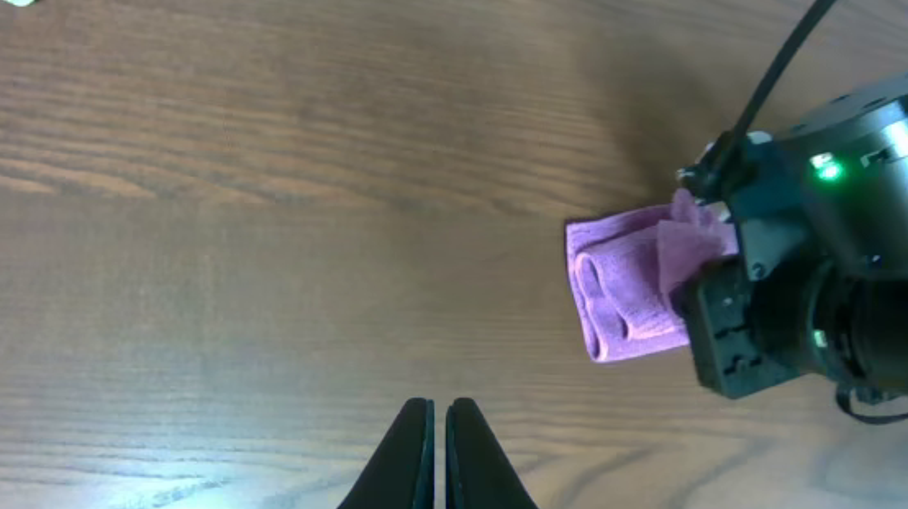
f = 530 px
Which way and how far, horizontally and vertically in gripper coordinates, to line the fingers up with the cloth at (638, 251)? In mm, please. 156mm right and 119mm down.
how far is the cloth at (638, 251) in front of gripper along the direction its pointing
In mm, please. 296mm.
